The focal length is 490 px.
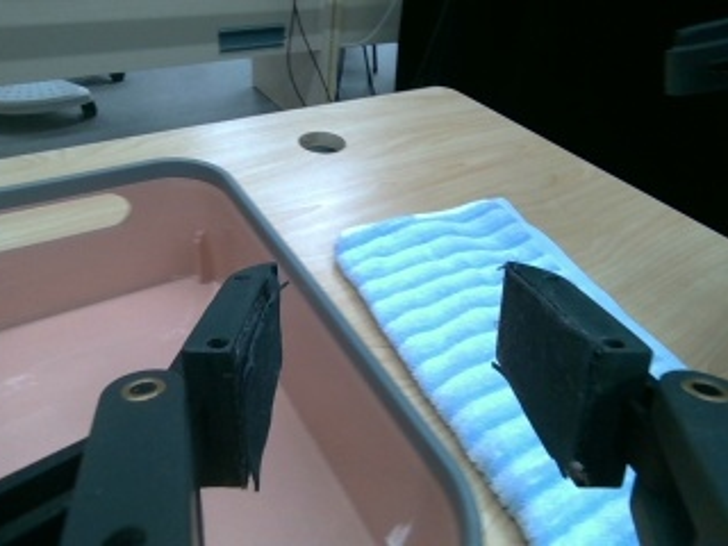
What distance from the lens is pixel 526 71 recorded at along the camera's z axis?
1261 mm

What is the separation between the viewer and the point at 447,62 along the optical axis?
1.396m

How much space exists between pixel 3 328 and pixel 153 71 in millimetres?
2065

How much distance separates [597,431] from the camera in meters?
0.075

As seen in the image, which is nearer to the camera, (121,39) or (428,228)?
(428,228)

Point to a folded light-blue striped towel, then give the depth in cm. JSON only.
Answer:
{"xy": [437, 283], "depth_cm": 33.8}

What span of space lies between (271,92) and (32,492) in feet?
6.617

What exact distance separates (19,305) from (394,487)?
239 millimetres

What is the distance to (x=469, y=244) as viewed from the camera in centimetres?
37.5

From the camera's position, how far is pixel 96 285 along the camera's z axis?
0.296m

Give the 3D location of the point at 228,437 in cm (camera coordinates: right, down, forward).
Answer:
(-2.0, 2.5, 7.2)

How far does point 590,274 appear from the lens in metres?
0.392

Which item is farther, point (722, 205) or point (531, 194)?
point (722, 205)

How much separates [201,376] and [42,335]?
0.880 ft

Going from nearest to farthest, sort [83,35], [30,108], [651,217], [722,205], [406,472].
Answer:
[406,472], [651,217], [722,205], [83,35], [30,108]

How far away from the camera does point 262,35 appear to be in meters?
1.409

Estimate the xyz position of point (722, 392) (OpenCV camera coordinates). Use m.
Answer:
(0.046, 0.015, 0.066)

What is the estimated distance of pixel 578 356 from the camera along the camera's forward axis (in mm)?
75
